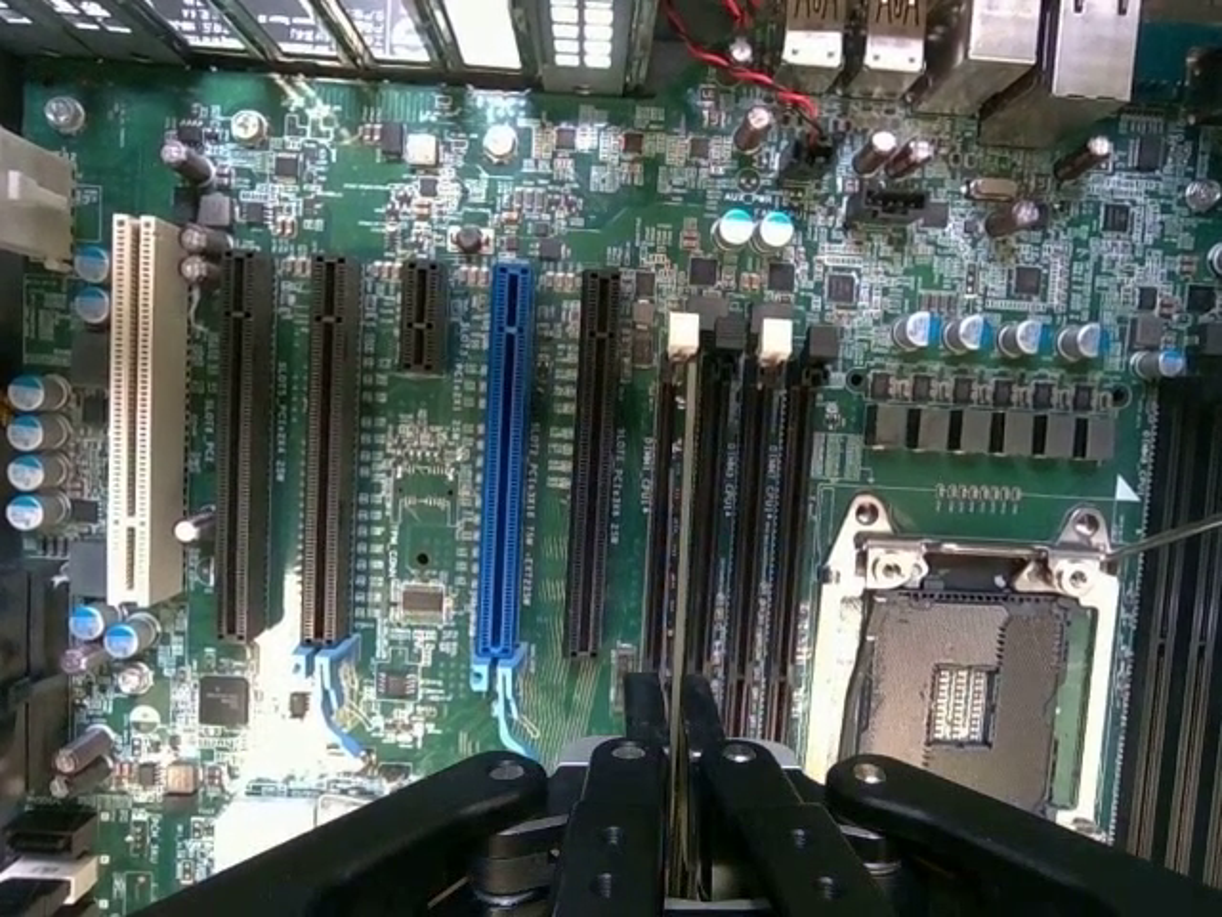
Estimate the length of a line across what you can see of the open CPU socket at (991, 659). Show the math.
Actual span: about 7.8 cm
Endpoints: (816, 642), (1112, 672)
Span in pixels = sqrt((1112 - 816)^2 + (672 - 642)^2) = 298 px
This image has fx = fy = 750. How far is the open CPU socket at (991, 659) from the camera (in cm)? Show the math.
Depth = focal length * actual span / span in pixels = 750 * 7.8 / 298 = 19.6 cm
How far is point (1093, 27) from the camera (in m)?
0.150
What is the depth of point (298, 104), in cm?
17.4
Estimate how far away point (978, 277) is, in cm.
18.2
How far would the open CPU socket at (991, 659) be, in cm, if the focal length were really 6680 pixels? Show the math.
Depth = focal length * actual span / span in pixels = 6680 * 7.8 / 298 = 174.8 cm
